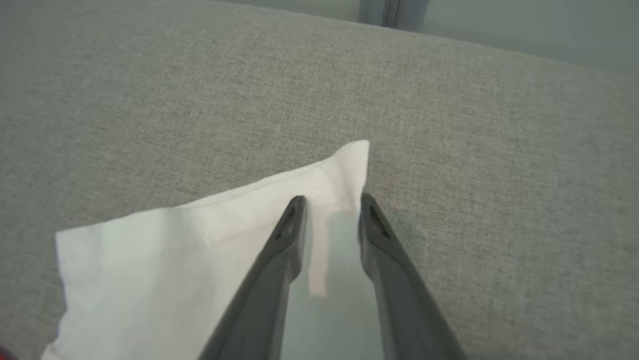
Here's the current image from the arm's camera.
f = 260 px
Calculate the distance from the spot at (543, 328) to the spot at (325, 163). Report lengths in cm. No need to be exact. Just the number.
10
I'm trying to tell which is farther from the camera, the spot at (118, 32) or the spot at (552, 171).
spot at (118, 32)
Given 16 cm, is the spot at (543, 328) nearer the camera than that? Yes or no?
Yes.
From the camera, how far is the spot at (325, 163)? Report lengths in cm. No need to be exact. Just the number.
12
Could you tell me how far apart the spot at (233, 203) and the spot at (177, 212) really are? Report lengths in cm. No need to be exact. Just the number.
2
